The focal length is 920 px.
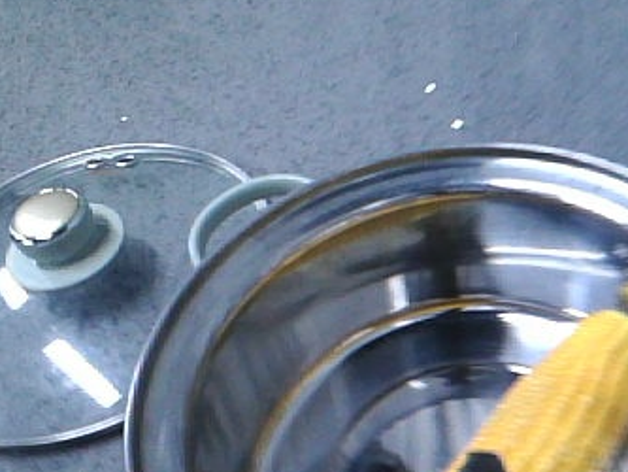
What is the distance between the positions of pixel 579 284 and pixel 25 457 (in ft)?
1.000

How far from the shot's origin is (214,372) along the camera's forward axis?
0.367m

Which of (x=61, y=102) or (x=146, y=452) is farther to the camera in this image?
(x=61, y=102)

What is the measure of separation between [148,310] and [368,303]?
183 millimetres

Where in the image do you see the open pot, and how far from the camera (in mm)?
[291,261], 395 mm

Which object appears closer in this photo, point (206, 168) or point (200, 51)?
point (206, 168)

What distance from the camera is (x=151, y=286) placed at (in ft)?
1.895

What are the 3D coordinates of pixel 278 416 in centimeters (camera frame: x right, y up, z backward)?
(-1.6, -8.0, -41.0)

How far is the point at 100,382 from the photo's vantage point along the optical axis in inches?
20.94

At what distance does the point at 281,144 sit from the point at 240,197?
0.224 m

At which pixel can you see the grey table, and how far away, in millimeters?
[440, 6], 724 millimeters

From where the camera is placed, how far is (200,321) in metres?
0.369

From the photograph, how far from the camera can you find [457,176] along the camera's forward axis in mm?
396

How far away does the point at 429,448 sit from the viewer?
1.391 ft

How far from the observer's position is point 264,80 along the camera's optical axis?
2.318 ft

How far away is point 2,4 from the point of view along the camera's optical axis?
2.843 ft

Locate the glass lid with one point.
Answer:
(46, 299)

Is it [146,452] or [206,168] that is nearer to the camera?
[146,452]

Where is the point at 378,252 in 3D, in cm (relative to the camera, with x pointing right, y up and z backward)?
(2.9, -0.7, -41.3)

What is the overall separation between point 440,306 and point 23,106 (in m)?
0.437
